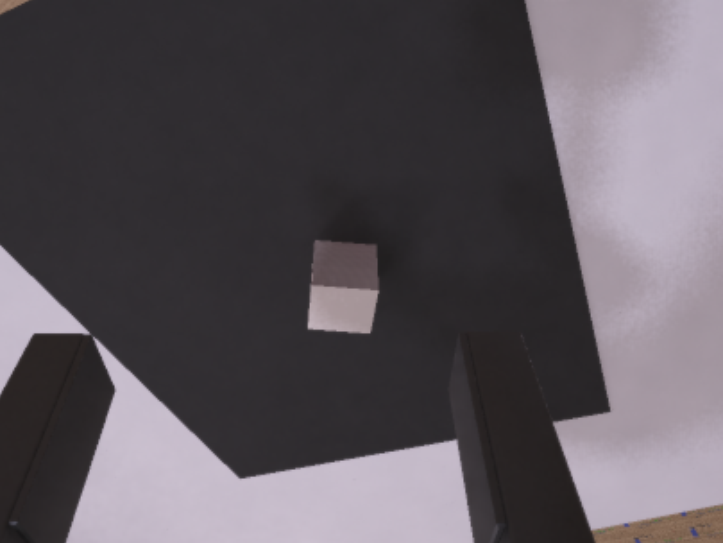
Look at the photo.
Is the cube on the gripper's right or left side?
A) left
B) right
B
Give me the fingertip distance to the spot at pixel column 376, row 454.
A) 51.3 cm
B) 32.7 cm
B
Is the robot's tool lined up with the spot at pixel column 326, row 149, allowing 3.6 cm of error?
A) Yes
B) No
B
